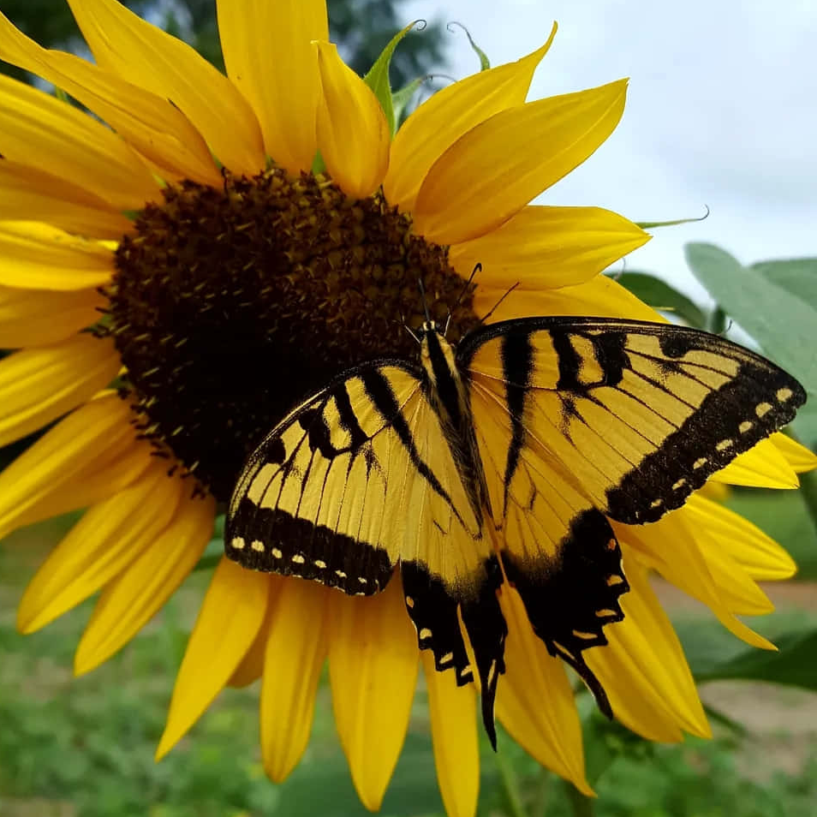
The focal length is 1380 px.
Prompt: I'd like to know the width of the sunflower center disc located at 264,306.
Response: Best guess: 6.4 cm.

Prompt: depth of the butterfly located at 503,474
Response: Maybe 26.2 cm.

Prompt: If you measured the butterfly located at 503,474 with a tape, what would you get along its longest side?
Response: About 11.0 cm, I think.

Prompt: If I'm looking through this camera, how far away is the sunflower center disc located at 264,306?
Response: About 28.4 cm.

